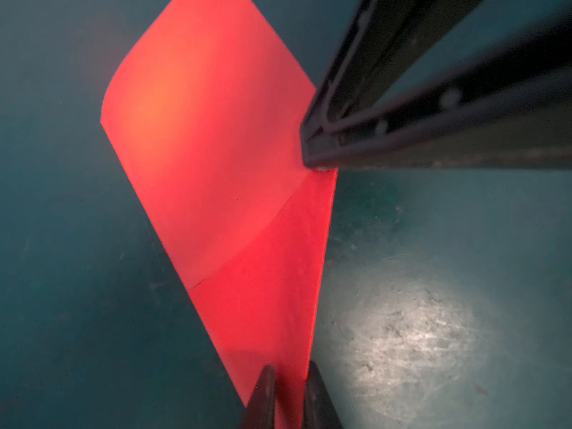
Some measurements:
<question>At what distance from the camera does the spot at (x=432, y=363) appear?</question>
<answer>I'd say 10.7 centimetres.</answer>
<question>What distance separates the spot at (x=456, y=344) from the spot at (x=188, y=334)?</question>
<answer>I'd say 12.5 centimetres.</answer>
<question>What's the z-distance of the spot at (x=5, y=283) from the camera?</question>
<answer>12.4 centimetres from the camera.</answer>
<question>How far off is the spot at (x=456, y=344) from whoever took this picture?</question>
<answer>Roughly 10.7 centimetres.</answer>
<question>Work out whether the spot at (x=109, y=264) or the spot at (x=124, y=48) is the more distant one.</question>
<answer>My answer is the spot at (x=124, y=48).</answer>
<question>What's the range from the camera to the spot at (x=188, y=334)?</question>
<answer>11.5 centimetres.</answer>
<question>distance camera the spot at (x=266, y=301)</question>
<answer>About 11.2 centimetres.</answer>
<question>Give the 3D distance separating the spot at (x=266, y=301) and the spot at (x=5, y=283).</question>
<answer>Looks like 13.6 centimetres.</answer>
